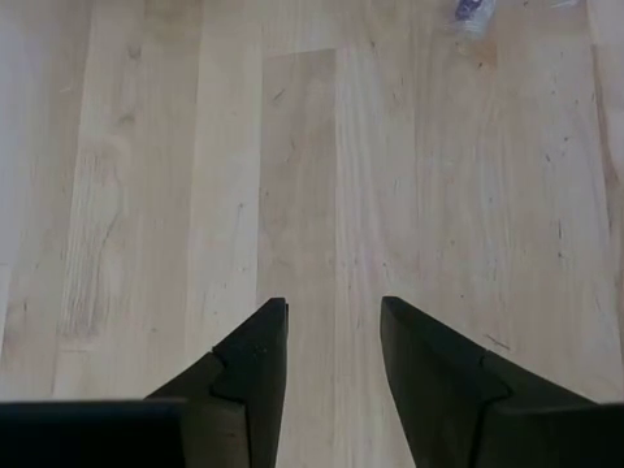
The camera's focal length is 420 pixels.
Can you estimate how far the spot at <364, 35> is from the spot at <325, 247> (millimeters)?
It's about 133 millimeters.

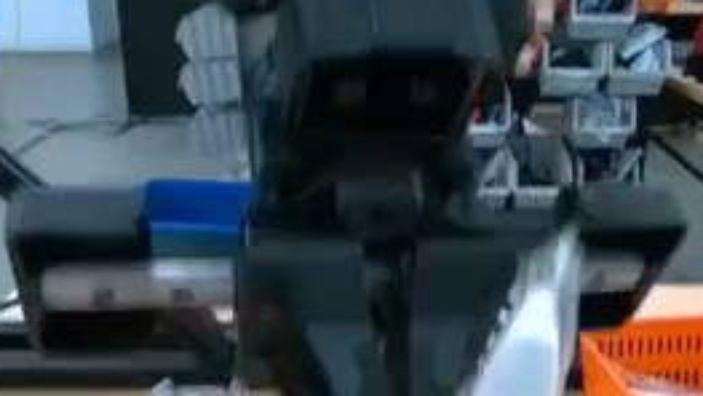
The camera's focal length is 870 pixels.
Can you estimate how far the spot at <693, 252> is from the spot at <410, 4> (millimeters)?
It's about 3045 millimeters.

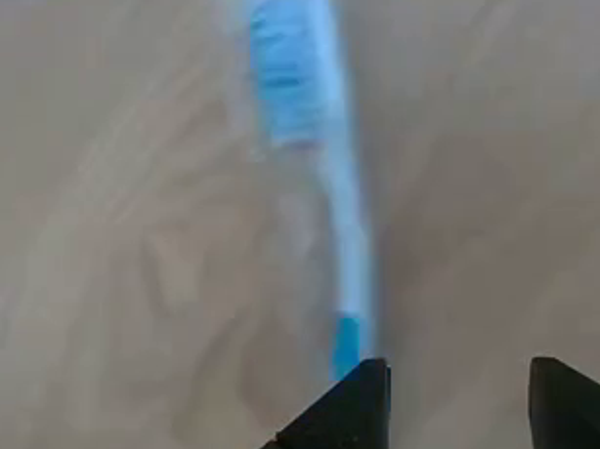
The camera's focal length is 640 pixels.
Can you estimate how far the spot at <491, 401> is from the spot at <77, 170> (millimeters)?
It's about 106 millimeters.

